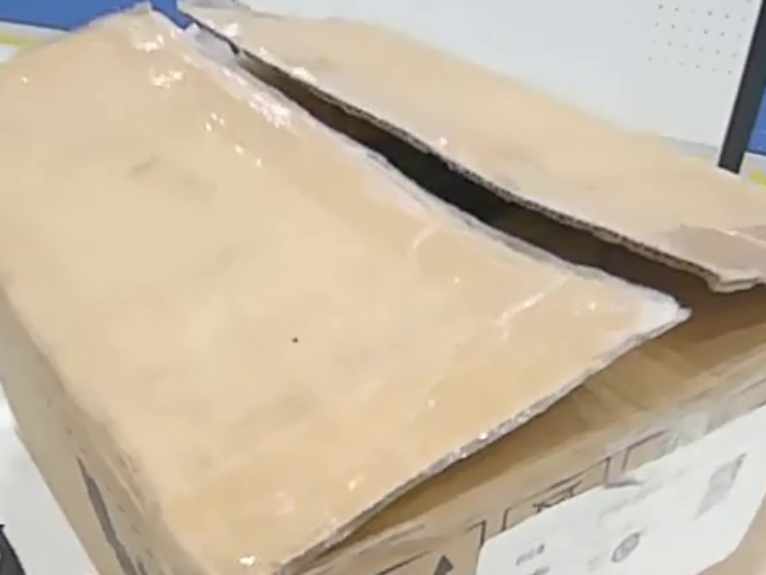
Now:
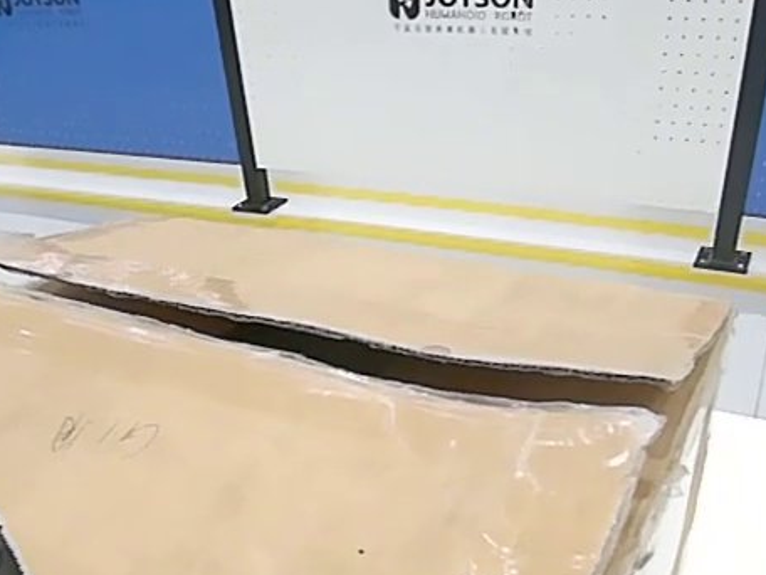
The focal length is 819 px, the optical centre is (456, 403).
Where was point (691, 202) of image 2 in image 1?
[695, 134]
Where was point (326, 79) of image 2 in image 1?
out of view
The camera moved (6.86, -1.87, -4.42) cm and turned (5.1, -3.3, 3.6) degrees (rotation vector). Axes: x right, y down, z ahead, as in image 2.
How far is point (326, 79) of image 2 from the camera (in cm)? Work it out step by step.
Match in image 1: out of view, so can't triangulate
Estimated depth ~ 240.2 cm
